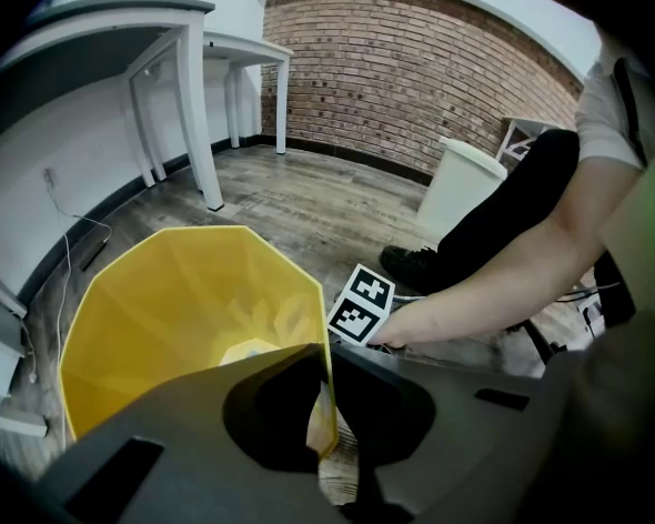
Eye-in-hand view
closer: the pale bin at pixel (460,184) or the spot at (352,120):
pale bin at pixel (460,184)
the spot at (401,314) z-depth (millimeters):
213
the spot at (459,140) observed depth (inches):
33.6
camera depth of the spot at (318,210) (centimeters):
69.6
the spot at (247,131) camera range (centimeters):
117.2
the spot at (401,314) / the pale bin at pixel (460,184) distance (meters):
0.693
